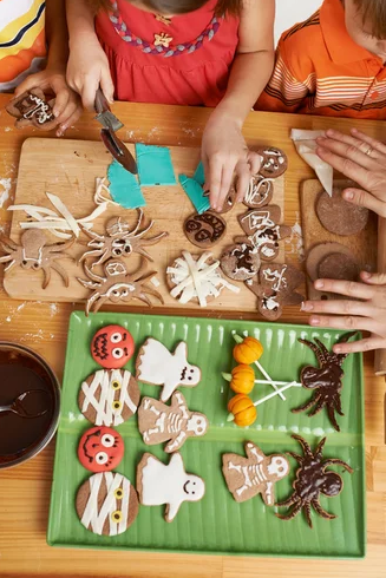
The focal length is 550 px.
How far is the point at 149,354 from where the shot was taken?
85cm

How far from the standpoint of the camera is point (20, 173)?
3.00ft

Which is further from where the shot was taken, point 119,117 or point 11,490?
point 119,117

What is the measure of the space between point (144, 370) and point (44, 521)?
250mm

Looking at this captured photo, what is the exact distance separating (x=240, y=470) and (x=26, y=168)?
23.1 inches

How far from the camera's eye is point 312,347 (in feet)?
2.85

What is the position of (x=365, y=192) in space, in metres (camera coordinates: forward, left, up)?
(0.91, -0.29, 0.16)

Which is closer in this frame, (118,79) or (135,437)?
(135,437)

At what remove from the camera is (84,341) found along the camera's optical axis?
86 centimetres

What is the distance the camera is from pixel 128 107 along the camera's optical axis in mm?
968

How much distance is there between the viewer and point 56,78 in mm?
959

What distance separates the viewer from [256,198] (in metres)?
0.92

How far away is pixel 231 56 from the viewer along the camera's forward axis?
1038mm

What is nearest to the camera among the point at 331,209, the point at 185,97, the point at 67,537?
the point at 67,537

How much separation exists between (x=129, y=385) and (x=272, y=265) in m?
0.29

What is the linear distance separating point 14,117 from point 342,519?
0.83 metres

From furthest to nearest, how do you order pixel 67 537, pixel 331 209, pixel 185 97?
1. pixel 185 97
2. pixel 331 209
3. pixel 67 537

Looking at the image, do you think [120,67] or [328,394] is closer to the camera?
[328,394]

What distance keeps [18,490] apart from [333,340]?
0.52 m

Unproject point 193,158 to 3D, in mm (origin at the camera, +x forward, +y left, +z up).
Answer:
(942, 0, 223)

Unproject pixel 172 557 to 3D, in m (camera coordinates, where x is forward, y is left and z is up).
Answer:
(0.79, 0.03, -0.38)

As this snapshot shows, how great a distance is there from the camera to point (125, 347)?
0.84m

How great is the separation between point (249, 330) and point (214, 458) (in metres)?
0.20
